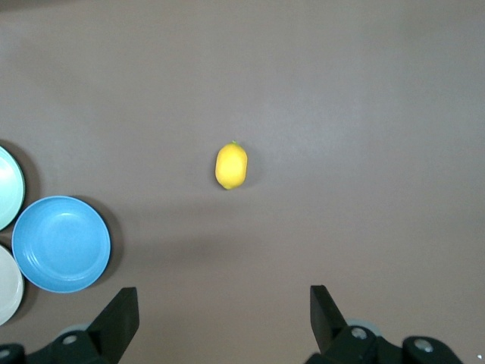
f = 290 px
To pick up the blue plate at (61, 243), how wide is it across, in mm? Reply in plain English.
About 192 millimetres.
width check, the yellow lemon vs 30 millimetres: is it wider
Yes
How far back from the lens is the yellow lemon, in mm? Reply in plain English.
That's 532 millimetres.
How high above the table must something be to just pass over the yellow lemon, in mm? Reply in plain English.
It reaches 61 millimetres.
